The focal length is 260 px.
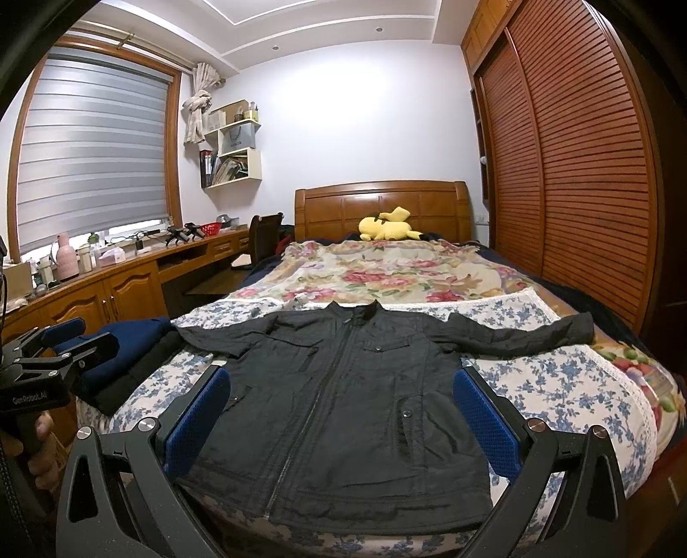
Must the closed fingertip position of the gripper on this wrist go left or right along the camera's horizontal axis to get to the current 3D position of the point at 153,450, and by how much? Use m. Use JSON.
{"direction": "left", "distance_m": 0.056}

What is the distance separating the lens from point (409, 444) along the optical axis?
0.310 m

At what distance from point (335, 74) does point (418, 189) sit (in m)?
1.284

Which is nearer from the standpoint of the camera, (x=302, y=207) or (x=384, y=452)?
(x=384, y=452)

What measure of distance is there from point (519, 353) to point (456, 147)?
74.88 inches

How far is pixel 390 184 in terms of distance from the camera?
75.93 inches

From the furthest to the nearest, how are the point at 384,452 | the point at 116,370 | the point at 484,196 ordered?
the point at 484,196, the point at 116,370, the point at 384,452

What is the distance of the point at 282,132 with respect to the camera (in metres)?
1.979

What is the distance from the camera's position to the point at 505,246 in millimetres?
1395

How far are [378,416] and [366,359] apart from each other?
18.4 centimetres

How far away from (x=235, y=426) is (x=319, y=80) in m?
2.504

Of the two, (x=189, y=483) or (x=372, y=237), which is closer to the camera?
(x=189, y=483)

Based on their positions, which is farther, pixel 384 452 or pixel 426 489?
pixel 384 452

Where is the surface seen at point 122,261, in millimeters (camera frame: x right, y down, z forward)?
(-1065, -155, 991)

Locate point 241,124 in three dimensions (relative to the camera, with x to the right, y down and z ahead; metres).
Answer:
(-0.825, -1.423, 1.828)

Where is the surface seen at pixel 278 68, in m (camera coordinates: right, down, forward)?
(-0.566, -2.081, 1.791)

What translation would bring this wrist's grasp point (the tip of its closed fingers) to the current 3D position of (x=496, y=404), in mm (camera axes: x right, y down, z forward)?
(56, 5, -49)

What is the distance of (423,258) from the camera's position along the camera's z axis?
1483mm

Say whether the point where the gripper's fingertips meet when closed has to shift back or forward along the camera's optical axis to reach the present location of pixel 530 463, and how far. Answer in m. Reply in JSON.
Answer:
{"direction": "back", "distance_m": 0.081}

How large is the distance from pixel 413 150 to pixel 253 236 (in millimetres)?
1402

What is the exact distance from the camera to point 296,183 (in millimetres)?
2103

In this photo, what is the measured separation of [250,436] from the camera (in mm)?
338

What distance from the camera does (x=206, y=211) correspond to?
212.0 cm

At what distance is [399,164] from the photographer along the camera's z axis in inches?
75.40

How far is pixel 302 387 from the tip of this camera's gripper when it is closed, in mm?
370

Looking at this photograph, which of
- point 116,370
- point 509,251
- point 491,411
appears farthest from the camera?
point 509,251

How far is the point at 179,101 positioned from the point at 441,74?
220.2 cm
